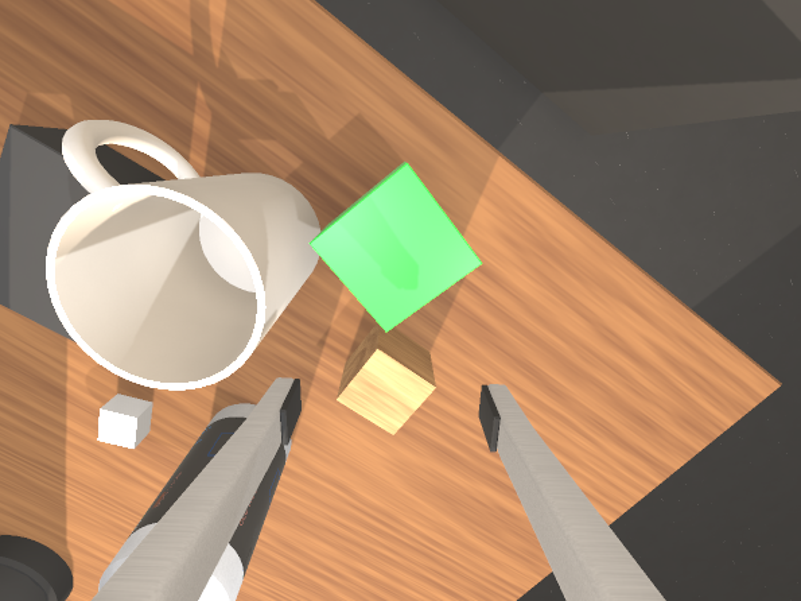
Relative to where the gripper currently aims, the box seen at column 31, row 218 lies 18.6 centimeters to the left and 5.2 centimeters up.
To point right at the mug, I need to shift 12.1 centimeters to the left and 2.7 centimeters up.
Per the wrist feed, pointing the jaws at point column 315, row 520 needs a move down.
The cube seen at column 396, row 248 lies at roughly 17.9 centimeters from the camera.
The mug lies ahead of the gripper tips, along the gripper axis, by 8.6 centimeters.
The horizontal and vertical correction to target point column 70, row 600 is 29.6 centimeters to the left and 30.5 centimeters down.
